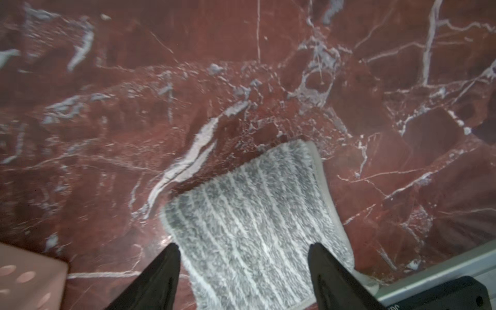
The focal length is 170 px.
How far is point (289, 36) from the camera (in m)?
0.133
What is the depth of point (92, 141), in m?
0.141
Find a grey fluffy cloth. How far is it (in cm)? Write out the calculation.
Position in the image: (243, 225)
Opposite edges: (187, 269), (335, 209)
Span in the image = sqrt((335 - 187)^2 + (269 - 209)^2) = 160 px
Actual span ≈ 12.6 cm
Depth = focal length * actual span / span in the image = 170 * 12.6 / 160 = 13.4 cm
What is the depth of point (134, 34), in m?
0.130
